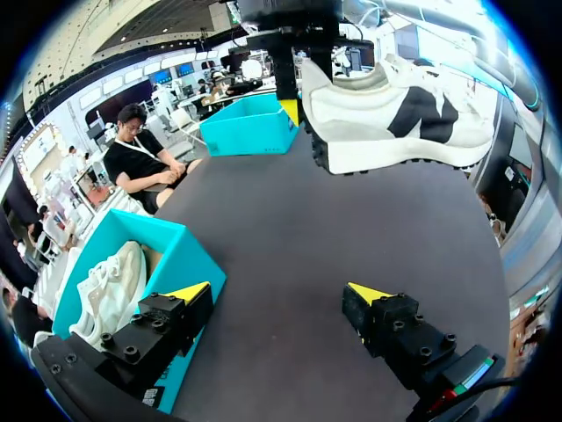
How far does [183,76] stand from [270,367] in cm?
750.8

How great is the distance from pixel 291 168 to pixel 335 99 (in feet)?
1.197

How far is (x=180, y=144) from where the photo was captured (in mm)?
1835

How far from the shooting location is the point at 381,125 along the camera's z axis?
138 mm

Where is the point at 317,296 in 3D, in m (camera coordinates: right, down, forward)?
(0.059, 0.126, 0.265)

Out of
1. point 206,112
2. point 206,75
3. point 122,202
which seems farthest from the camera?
point 206,75

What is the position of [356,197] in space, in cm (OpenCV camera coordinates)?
(17.3, -4.1, 39.4)

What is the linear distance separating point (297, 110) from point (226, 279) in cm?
28.6

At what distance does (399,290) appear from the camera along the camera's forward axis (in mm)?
239

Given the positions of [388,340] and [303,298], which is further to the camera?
[303,298]

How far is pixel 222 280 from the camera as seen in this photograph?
11.77 inches

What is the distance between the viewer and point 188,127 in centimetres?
243.4

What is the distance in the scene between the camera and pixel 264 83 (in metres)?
2.017

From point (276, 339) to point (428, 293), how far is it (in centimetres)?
26.3

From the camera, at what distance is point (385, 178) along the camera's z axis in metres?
0.424

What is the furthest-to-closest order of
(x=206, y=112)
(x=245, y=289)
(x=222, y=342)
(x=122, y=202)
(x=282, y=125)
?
(x=206, y=112) → (x=122, y=202) → (x=282, y=125) → (x=245, y=289) → (x=222, y=342)

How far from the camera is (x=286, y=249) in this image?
334mm

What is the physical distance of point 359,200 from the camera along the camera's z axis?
387 mm

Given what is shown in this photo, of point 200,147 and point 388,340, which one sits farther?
point 200,147

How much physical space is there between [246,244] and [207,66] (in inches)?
284.83

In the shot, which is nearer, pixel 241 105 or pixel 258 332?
pixel 258 332

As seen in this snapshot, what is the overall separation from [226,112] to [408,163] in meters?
0.721

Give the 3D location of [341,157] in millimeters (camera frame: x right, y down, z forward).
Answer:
(63, -58, 175)
